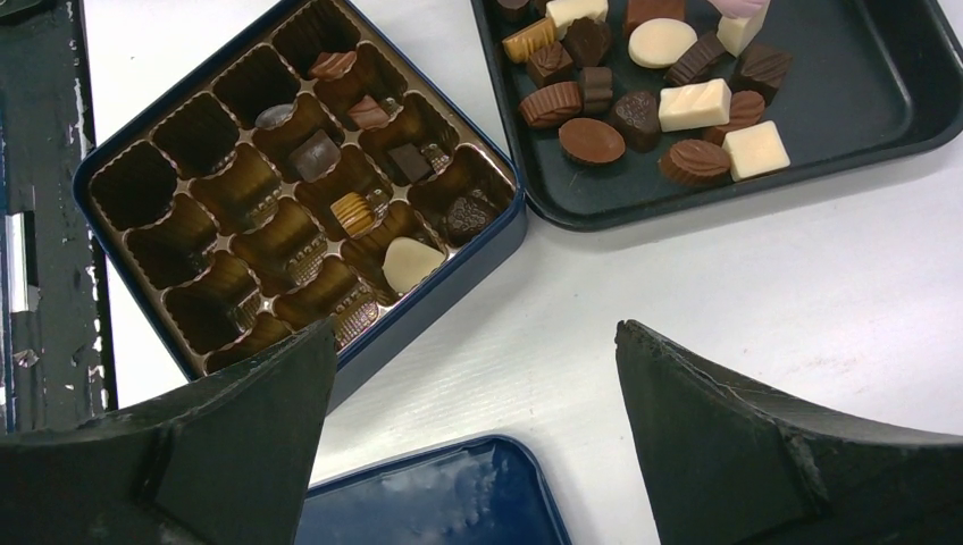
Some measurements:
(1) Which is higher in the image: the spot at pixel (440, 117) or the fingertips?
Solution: the spot at pixel (440, 117)
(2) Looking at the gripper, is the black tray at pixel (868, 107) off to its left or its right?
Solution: right
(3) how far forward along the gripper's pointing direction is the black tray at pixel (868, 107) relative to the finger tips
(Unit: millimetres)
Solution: 168
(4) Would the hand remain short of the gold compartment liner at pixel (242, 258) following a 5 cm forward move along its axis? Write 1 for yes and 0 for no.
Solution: 1
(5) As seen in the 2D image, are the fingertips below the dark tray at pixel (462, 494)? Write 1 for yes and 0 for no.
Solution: 0
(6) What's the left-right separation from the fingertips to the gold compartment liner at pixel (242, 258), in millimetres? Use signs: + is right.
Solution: -122
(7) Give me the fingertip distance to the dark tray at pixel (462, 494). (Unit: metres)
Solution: 0.146
